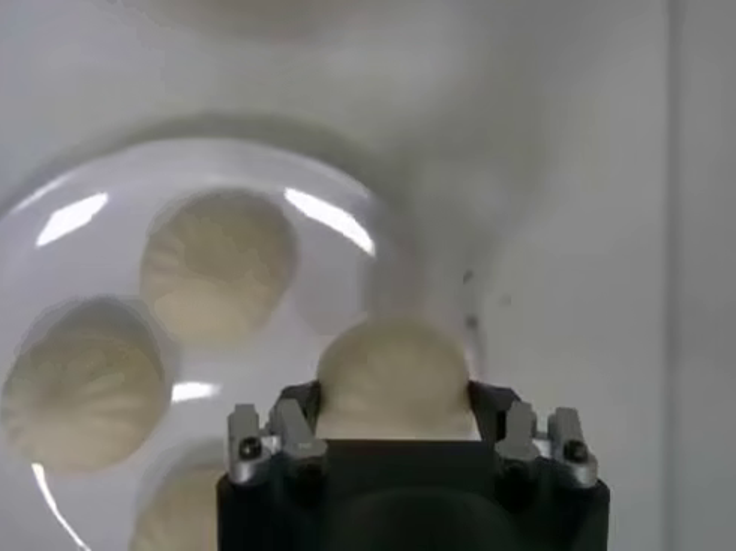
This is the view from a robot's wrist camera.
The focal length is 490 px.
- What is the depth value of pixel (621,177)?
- Roughly 36.6 cm
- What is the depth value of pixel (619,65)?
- Roughly 36.1 cm
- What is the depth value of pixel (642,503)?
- Roughly 34.8 cm
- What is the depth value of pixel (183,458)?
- Roughly 32.7 cm
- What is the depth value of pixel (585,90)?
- Roughly 36.2 cm
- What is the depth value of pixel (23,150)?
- Roughly 32.8 cm
